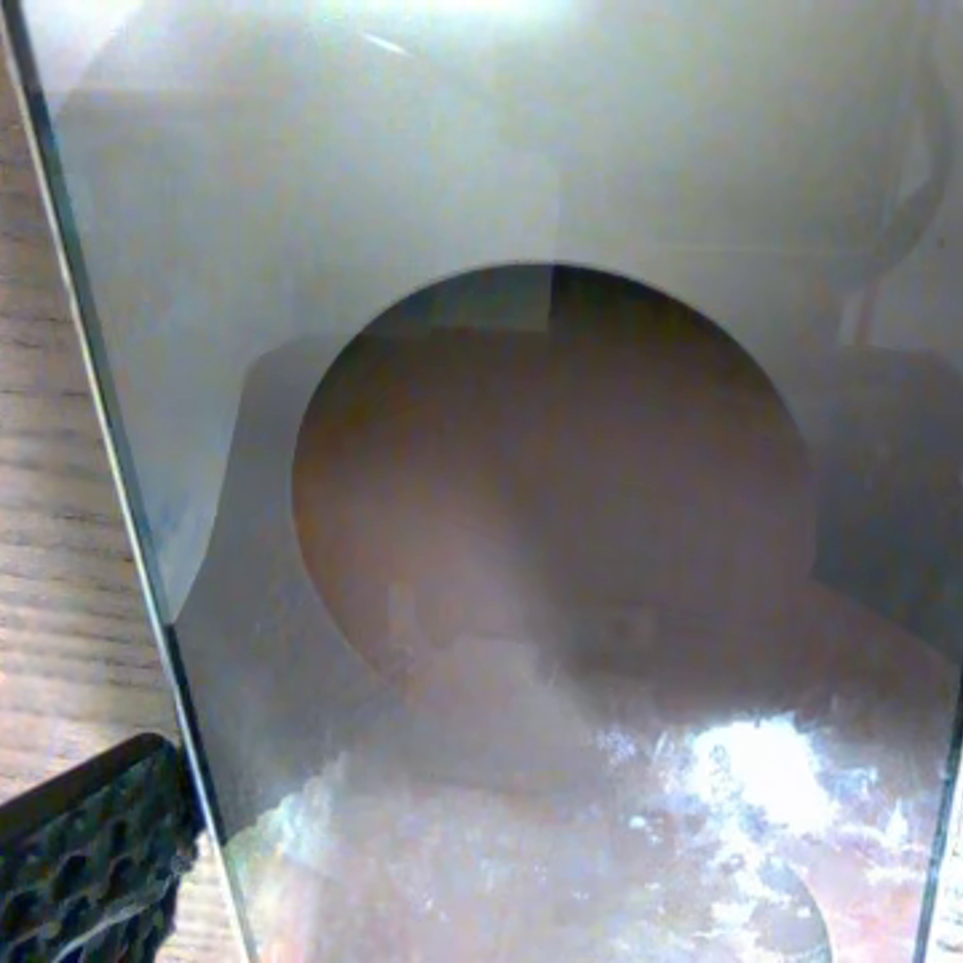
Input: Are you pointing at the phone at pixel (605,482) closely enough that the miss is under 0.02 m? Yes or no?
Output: No
